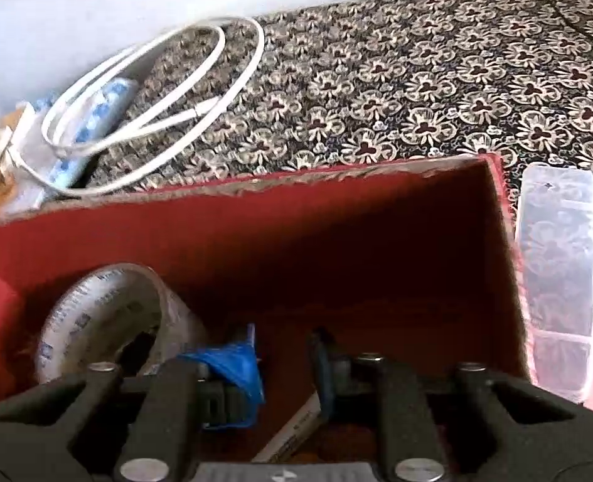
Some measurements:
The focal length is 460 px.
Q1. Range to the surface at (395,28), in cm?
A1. It's 42 centimetres away.

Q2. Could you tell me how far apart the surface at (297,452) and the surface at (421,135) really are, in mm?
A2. It's about 232 millimetres.

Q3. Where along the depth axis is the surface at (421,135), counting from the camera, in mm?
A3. I'd estimate 329 millimetres.

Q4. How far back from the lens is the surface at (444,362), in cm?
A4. Somewhere near 22 centimetres.

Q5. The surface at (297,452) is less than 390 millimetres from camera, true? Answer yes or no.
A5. yes

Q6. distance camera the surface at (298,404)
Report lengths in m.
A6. About 0.23 metres.

